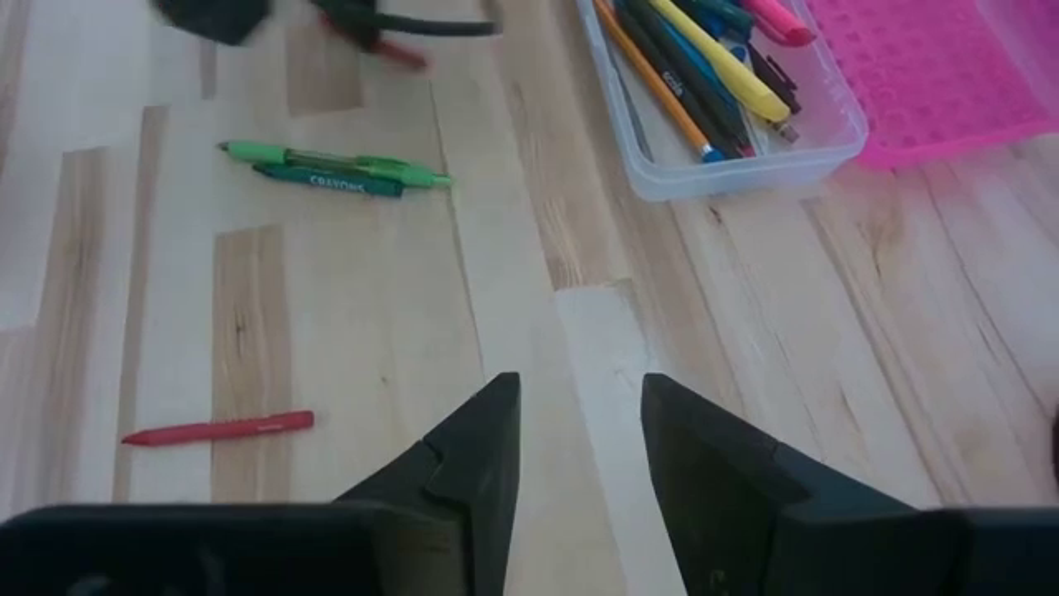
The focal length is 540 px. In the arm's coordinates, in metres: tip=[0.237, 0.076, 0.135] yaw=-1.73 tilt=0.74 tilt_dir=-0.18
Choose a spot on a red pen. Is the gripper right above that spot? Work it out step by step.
Red pen: pixel (207, 431)
Where the gripper would land: (546, 465)
Error right in the image ≈ -0.161 m
Error up in the image ≈ 0.015 m
Image right, in the arm's axes = (cos(yaw), sin(yaw)) = (cos(-1.73), sin(-1.73)) = (-0.159, -0.987)
Image up, in the arm's axes = (-sin(yaw), cos(yaw)) = (0.987, -0.159)
Move = error right × image right + error up × image up = -0.161 × (-0.159, -0.987) + 0.015 × (0.987, -0.159) = (0.040, 0.157) m
New position = tip + move = (0.237, 0.076) + (0.040, 0.157) = (0.277, 0.233) m
Distance to move = √(0.040² + 0.157²) = 0.162 m
Lined up (within 0.02 m)? 0.162 ≥ 0.02, so no
